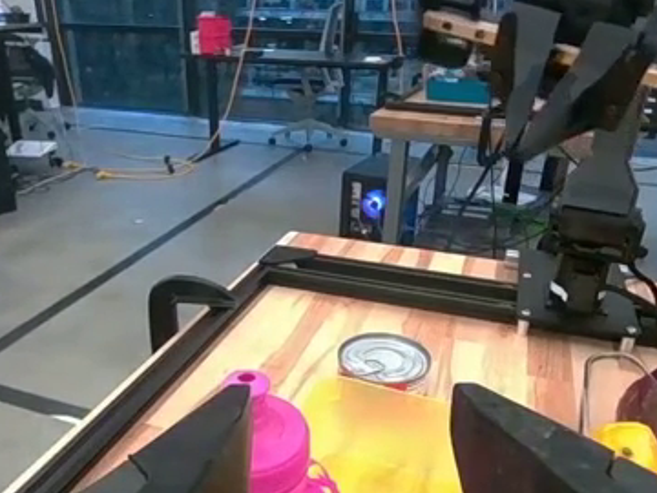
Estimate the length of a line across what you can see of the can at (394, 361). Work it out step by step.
Physical size ≈ 8.5 cm
Edges: (339, 347), (427, 370)
Apparent size = √((427 - 339)² + (370 - 347)²) = 91 px
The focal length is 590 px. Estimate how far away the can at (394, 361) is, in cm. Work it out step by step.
Depth = focal length · physical size / apparent size = 590 · 8.5 / 91 = 55.1 cm
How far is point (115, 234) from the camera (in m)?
3.249
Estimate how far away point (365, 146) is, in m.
4.775
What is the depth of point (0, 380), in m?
2.015
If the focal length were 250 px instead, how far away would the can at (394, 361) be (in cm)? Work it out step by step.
Depth = focal length · physical size / apparent size = 250 · 8.5 / 91 = 23.4 cm
